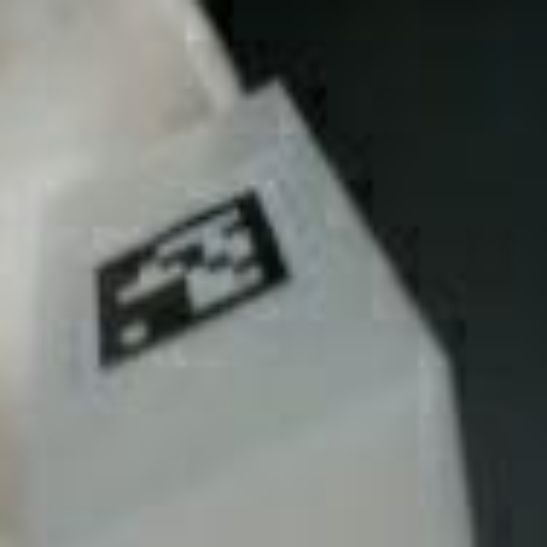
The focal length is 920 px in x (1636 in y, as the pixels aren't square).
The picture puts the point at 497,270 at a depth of 6.9 inches.
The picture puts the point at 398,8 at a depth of 6.7 inches.
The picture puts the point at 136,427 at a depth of 3.2 inches.
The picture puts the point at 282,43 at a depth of 6.8 inches.
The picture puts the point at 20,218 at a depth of 6.6 inches.
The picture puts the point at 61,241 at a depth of 4.7 inches.
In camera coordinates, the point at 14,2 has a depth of 6.3 inches.
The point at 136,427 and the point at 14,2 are 3.7 inches apart.
